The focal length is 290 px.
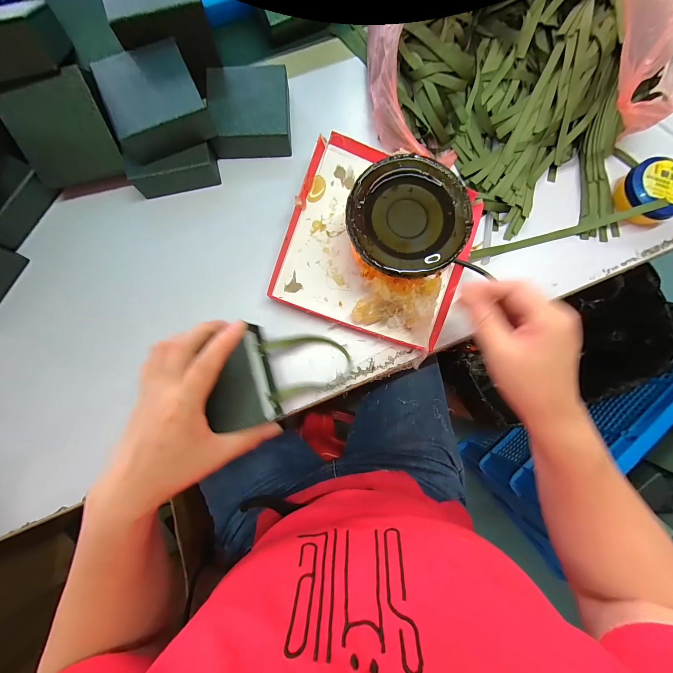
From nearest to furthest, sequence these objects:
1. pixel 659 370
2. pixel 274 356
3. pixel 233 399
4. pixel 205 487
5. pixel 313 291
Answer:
pixel 233 399 < pixel 274 356 < pixel 313 291 < pixel 205 487 < pixel 659 370

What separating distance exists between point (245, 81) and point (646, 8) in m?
0.385

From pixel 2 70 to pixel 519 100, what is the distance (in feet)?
1.832

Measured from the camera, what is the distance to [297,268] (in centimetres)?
33.8

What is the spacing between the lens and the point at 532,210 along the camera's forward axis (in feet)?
1.193

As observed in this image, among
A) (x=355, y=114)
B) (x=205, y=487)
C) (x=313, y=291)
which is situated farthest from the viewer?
(x=205, y=487)

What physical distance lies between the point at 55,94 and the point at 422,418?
2.050ft

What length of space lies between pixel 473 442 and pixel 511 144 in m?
0.896

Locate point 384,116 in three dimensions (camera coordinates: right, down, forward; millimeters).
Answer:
(56, -261, 346)

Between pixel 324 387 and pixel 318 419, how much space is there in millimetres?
458

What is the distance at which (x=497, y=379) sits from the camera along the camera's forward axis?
9.58 inches

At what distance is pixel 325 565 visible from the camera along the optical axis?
21.9cm

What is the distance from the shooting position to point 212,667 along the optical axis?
0.558ft

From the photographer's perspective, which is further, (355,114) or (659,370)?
(659,370)

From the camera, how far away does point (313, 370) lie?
318 millimetres

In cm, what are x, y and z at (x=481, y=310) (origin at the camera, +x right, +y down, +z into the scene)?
(12.3, -2.2, 24.8)

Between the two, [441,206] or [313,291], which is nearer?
[441,206]

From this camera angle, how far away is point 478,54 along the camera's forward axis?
36.5 cm

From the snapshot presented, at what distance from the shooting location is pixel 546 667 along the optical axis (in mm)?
155

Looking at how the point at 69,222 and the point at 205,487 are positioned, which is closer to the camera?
the point at 69,222

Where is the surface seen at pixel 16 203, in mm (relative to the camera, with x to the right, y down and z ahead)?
(-344, -142, 314)

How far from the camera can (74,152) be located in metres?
0.354

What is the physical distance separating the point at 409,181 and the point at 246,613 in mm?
365
